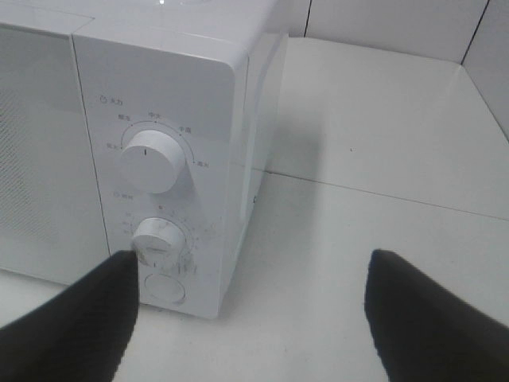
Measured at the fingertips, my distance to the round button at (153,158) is 14 cm.
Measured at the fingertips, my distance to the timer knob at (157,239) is 17 cm.
